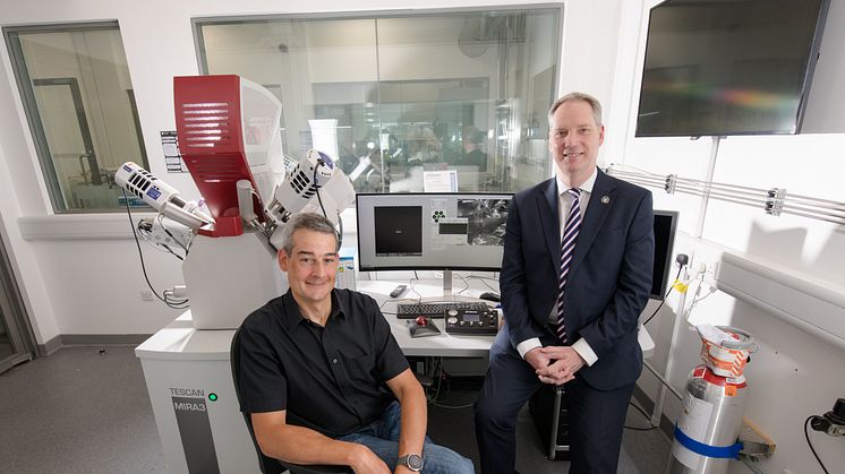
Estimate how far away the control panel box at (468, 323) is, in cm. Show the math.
Edge pixels: (445, 322), (499, 322)
Actual span ≈ 23.8 cm
Span in pixels = 499 - 445 = 54 px
Focal length ≈ 380 px
Distance from the camera = focal length × actual span / span in pixels = 380 × 23.8 / 54 = 167.5 cm
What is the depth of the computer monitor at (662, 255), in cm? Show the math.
Edge pixels: (667, 210), (661, 300)
Actual span ≈ 36.7 cm
Span in pixels = √((667 - 661)² + (300 - 210)²) = 90 px
Distance from the camera = focal length × actual span / span in pixels = 380 × 36.7 / 90 = 155.0 cm
